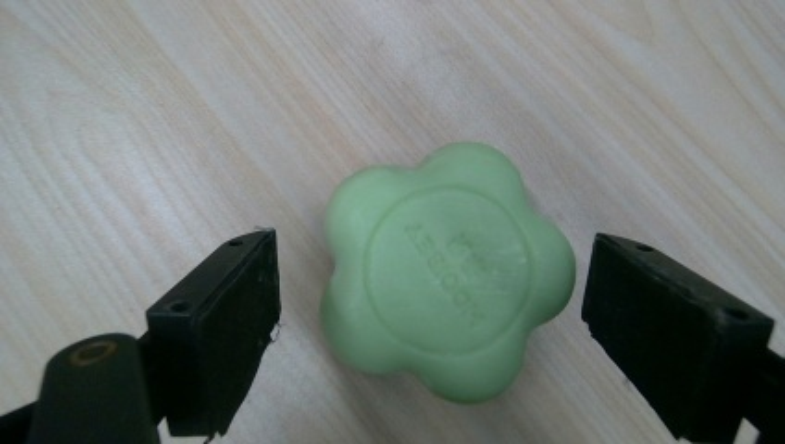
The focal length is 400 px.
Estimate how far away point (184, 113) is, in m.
0.129
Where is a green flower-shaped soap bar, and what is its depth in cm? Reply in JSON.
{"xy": [454, 276], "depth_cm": 9.3}
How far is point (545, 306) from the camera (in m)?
0.096
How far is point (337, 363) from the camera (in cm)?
12.5
